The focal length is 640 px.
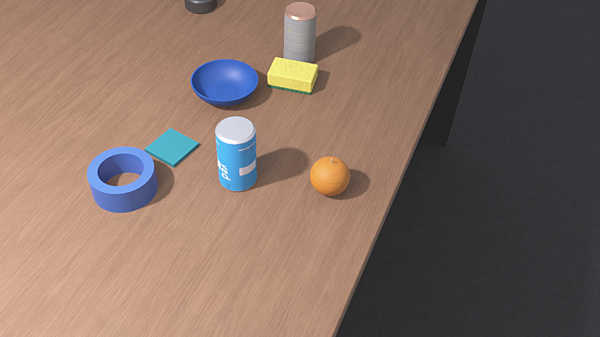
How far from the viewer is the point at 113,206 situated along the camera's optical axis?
3.447ft

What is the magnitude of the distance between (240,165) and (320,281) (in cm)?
23.4

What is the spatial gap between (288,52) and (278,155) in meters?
0.276

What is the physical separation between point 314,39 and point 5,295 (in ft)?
2.482

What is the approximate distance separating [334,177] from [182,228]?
0.867 ft

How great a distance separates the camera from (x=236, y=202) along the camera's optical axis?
1087mm

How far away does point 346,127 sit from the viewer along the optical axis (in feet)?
4.030

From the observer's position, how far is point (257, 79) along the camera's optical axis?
1.258 metres

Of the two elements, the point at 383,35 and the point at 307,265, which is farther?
the point at 383,35

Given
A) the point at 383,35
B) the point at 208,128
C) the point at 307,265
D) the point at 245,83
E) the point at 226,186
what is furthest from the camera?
the point at 383,35

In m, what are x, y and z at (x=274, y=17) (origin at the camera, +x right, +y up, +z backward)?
(-0.059, 0.354, -1.483)

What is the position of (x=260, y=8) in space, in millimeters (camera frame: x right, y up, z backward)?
(-94, 380, -1506)

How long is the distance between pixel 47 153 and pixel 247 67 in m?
0.417

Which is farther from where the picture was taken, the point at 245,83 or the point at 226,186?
the point at 245,83

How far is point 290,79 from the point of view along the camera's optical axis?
1274 millimetres

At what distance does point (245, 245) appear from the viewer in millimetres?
1025

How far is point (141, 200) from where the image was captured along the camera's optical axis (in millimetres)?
1060

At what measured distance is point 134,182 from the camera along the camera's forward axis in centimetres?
104.5

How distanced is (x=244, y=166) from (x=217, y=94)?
0.271m

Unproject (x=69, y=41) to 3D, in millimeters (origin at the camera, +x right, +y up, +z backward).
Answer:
(-502, 278, -1388)

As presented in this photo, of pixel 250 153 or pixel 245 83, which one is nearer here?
pixel 250 153

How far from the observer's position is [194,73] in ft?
4.150

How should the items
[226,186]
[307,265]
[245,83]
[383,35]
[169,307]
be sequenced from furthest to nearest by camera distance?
[383,35]
[245,83]
[226,186]
[307,265]
[169,307]
